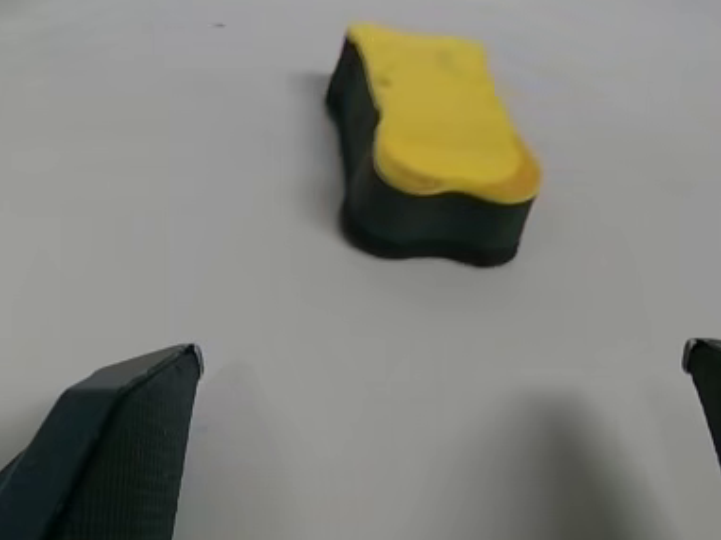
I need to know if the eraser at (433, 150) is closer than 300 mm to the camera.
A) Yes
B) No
A
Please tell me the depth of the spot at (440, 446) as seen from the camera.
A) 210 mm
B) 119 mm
B
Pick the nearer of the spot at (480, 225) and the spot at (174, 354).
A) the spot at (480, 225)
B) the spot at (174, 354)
B
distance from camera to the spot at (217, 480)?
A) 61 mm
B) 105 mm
B
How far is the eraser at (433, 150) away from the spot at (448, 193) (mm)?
10 mm
